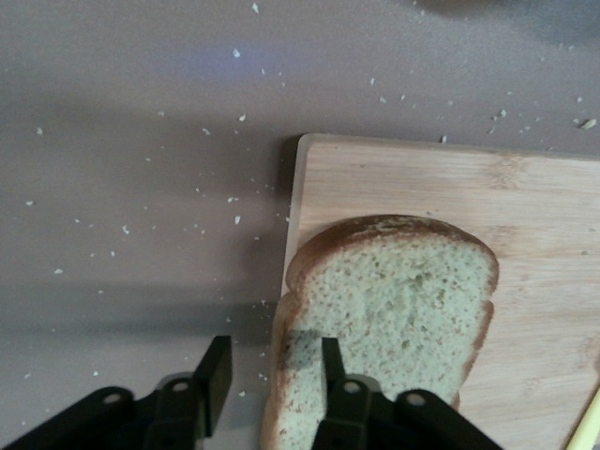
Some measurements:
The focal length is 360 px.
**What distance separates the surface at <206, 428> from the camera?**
12.4 cm

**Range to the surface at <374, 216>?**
16.3 cm

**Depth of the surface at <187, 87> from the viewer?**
13.8 cm

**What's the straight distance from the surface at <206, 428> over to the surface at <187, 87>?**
12.4 cm

